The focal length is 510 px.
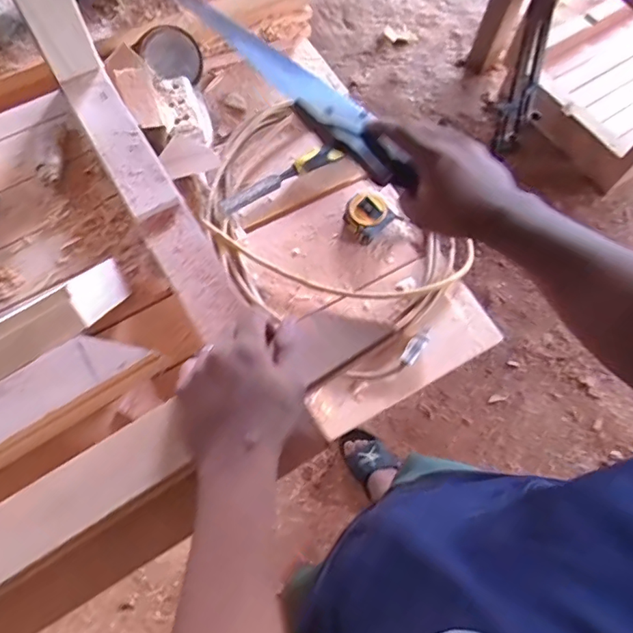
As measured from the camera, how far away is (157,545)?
18.37 inches

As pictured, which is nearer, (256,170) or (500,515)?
(500,515)

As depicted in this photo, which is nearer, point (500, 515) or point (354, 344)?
point (500, 515)

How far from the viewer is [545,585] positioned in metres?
0.247

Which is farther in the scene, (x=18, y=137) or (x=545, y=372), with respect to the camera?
(x=545, y=372)

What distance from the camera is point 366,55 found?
2110 millimetres

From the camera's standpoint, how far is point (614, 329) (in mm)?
446

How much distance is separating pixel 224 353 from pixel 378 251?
0.389 m

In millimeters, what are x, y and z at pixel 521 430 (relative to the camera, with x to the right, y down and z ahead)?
(618, 343, 1568)

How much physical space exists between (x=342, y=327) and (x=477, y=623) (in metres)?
0.268

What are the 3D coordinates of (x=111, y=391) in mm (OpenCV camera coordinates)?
(-194, 71, 473)

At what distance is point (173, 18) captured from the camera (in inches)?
29.68

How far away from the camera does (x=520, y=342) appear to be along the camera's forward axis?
1645mm

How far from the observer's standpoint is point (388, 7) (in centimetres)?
230.2

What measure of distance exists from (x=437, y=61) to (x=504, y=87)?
0.306 m

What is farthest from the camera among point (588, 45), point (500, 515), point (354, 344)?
point (588, 45)

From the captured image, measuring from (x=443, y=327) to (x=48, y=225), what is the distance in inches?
20.16

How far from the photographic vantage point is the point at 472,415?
5.131 ft

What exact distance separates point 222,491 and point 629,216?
6.648 feet

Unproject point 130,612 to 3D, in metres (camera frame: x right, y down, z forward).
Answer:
(-0.485, 0.771, 1.317)

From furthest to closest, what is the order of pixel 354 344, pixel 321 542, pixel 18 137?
pixel 321 542 > pixel 18 137 > pixel 354 344

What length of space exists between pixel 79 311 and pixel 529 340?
4.823 feet

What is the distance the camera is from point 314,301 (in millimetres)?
688
